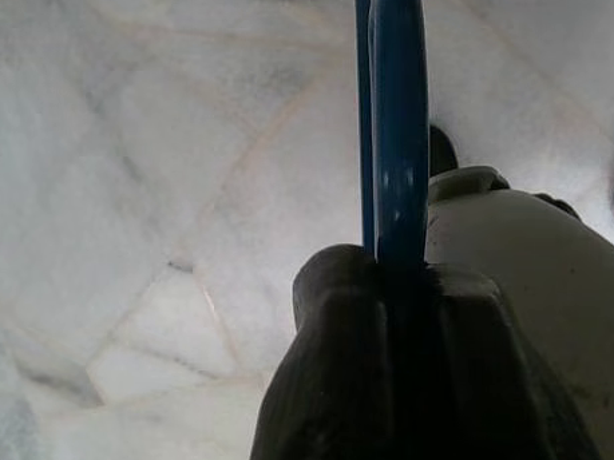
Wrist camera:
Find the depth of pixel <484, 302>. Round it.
7 centimetres
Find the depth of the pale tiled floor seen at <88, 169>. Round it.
64 centimetres
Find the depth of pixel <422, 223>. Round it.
8 centimetres
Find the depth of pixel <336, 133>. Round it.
58 centimetres
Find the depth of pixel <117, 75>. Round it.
61 centimetres
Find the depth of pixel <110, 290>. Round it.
70 centimetres
